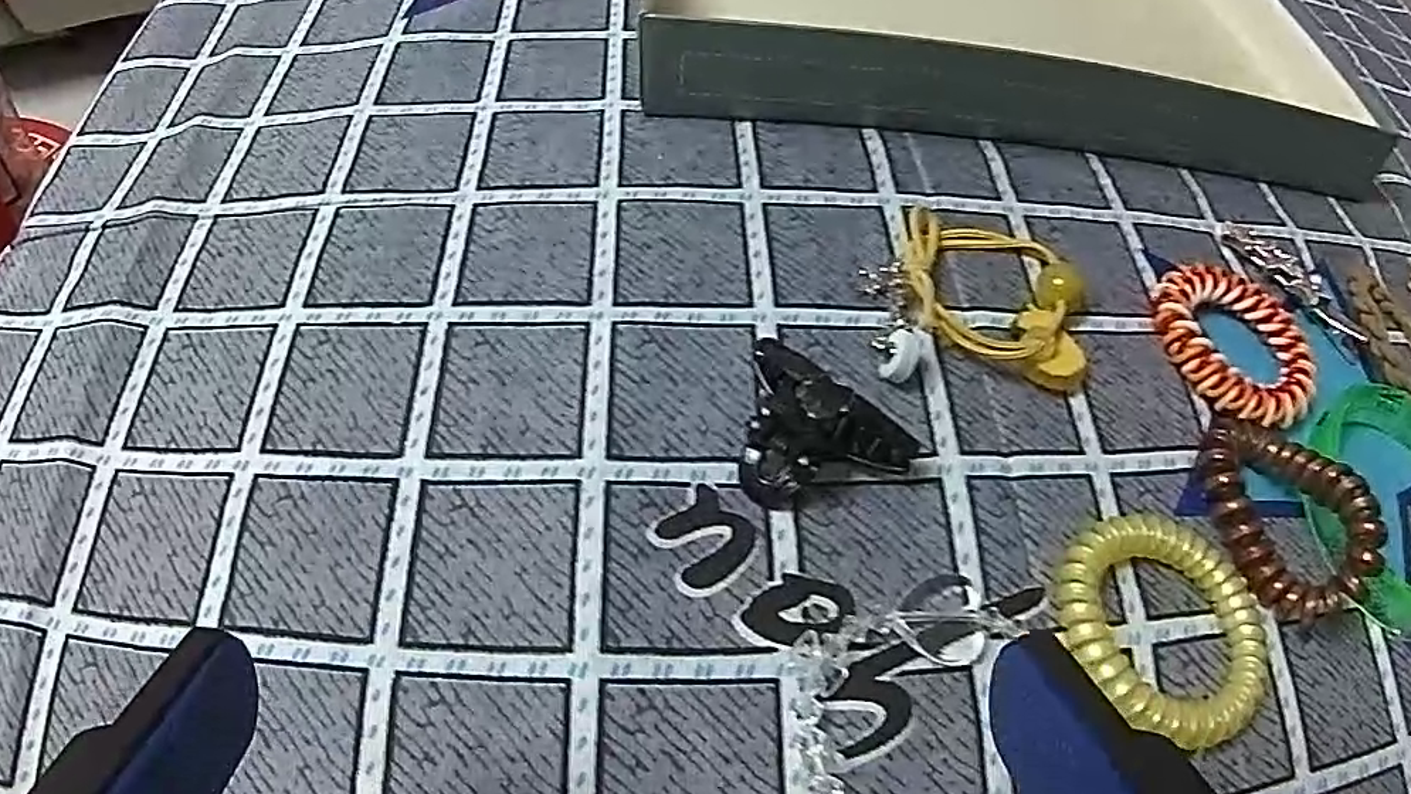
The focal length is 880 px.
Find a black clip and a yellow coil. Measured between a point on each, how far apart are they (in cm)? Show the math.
Black clip: at (817, 424), depth ~ 17.3 cm
Yellow coil: at (1157, 630), depth ~ 15.9 cm
Difference in the image plane ~ 8.9 cm
Depth difference = 17.3 - 15.9 = 1.4 cm
Distance = sqrt(difference in the image plane**2 + depth difference**2) = sqrt(8.9**2 + 1.4**2) = 9.0 cm
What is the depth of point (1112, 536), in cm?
16.5
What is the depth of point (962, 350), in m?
0.203
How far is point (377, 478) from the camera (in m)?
0.184
